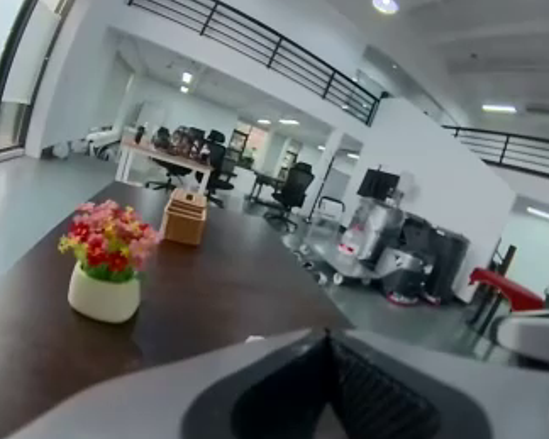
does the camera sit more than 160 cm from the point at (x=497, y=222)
yes

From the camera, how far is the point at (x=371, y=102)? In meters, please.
That's 5.824 m.

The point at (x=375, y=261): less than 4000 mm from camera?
yes

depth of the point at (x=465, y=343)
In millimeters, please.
Around 2186 mm.

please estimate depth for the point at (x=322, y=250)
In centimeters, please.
That's 328.5 cm.

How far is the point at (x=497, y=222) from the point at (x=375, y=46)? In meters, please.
It's about 4.965 m.

